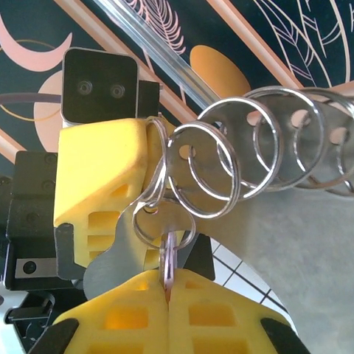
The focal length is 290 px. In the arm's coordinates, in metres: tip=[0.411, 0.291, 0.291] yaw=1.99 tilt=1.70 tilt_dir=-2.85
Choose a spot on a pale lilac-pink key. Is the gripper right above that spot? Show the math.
Pale lilac-pink key: at (167, 258)
Where the gripper would land: (168, 287)
Offset right in the picture ≈ 0.008 m
Offset up in the picture ≈ 0.000 m
Picture right, in the arm's axes = (cos(yaw), sin(yaw)) = (cos(1.99), sin(1.99)) = (-0.407, 0.913)
Picture up, in the arm's axes = (-sin(yaw), cos(yaw)) = (-0.913, -0.407)
Move = offset right × picture right + offset up × picture up = 0.008 × (-0.407, 0.913) + 0.000 × (-0.913, -0.407) = (-0.003, 0.007) m
New position = tip + move = (0.411, 0.291) + (-0.003, 0.007) = (0.408, 0.298) m
Length of the move = √((-0.003)² + 0.007²) = 0.008 m
Lined up (within 0.02 m)? 0.008 < 0.02, so yes
